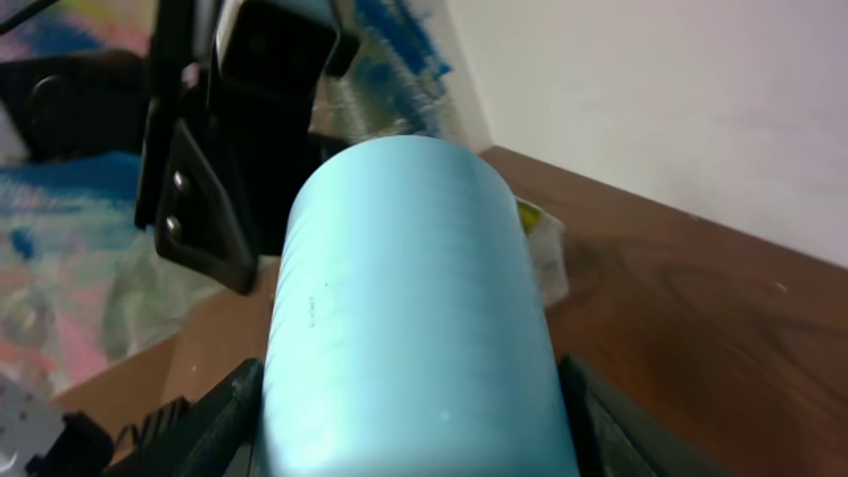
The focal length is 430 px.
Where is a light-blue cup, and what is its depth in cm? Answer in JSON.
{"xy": [411, 388], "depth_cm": 7.0}
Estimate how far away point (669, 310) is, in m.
0.453
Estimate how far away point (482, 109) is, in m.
1.010
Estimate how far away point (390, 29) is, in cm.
89.3
